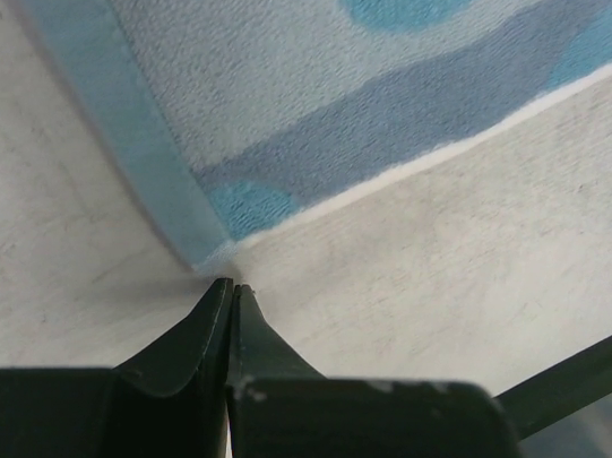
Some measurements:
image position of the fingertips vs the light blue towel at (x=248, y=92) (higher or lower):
lower
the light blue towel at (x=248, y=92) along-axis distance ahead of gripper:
1.8 cm
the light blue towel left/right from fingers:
right by 0.5 cm
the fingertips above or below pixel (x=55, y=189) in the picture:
below
